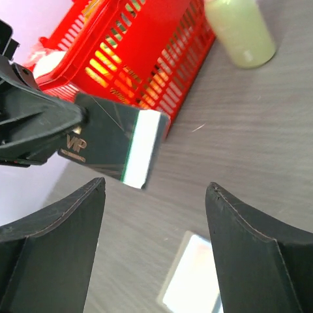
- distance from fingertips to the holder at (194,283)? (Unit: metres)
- About 0.228 m.
